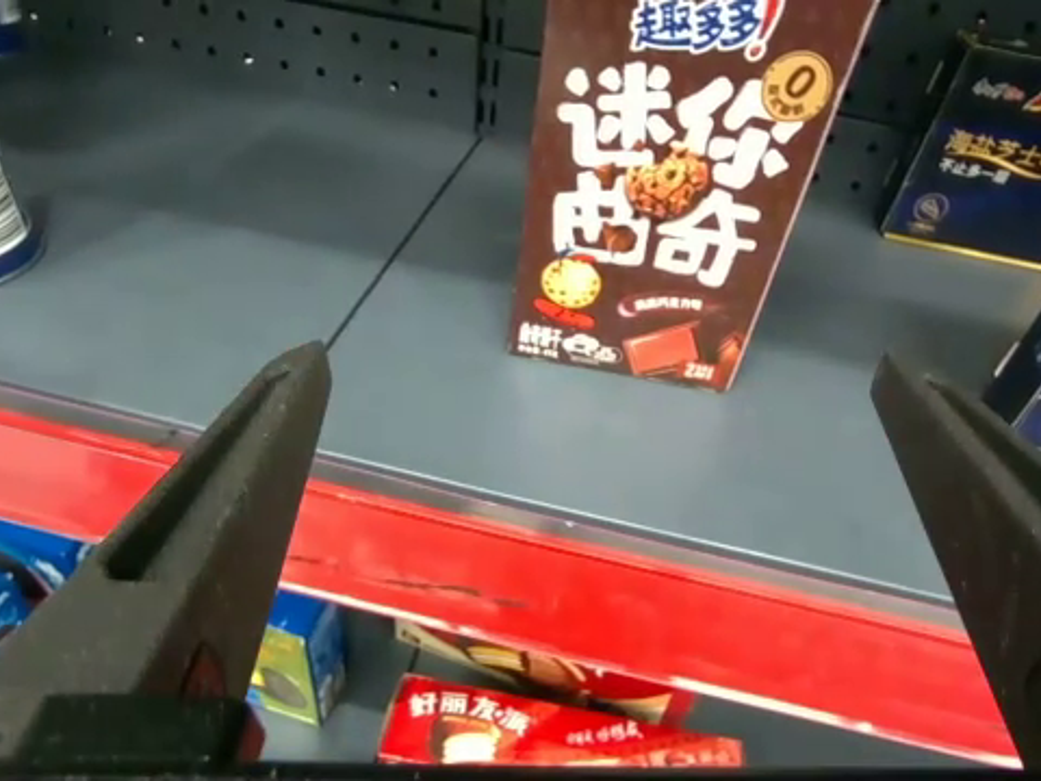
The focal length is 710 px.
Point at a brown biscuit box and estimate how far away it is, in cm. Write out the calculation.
Location: (673, 185)
Edge pixels: (529, 163), (802, 195)
Span in the image = √((802 − 529)² + (195 − 163)²) = 275 px
True span ≈ 9.0 cm
Distance = focal length × true span / span in the image = 710 × 9.0 / 275 = 23.2 cm
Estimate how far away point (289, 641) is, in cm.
48.8
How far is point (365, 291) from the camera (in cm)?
30.4
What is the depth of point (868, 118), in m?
0.41
